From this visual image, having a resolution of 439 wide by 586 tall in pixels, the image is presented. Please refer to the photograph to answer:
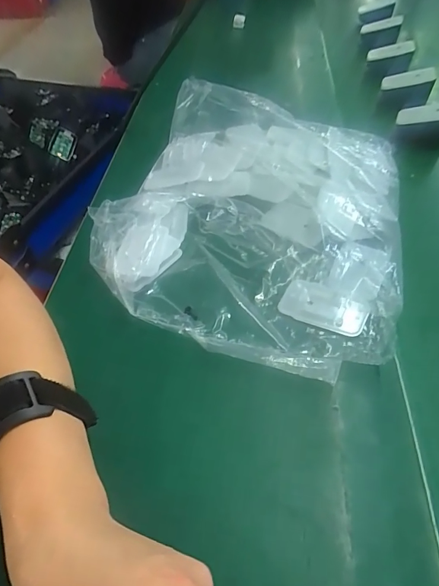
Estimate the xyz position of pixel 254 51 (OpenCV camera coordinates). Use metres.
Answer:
(0.065, -0.459, 0.794)

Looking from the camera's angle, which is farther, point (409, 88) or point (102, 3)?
point (102, 3)

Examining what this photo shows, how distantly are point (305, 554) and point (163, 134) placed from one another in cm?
52.2

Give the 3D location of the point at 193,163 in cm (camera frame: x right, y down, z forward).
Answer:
(-2.9, -14.1, 44.5)

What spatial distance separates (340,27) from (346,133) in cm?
65.9

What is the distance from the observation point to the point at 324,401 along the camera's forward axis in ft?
0.90

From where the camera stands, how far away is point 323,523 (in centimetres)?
22.7

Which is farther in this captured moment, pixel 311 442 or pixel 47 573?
pixel 311 442

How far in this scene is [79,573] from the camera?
0.486 feet

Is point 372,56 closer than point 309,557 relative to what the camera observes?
No

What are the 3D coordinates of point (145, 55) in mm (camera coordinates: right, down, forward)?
(-189, -598, 1037)

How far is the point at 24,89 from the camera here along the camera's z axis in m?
0.91

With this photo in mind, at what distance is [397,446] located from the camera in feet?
0.83

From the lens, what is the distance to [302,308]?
0.33 m

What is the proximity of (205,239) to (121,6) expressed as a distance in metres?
0.83

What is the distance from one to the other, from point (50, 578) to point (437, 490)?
232 millimetres

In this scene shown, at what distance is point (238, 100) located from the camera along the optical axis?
1.524ft

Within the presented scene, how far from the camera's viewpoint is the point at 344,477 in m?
0.24

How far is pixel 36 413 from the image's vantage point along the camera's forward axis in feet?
0.67

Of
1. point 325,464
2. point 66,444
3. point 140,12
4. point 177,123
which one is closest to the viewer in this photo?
point 66,444

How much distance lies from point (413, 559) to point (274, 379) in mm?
129

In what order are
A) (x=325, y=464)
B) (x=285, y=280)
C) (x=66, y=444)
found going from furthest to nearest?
1. (x=285, y=280)
2. (x=325, y=464)
3. (x=66, y=444)

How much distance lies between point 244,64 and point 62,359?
76.3cm
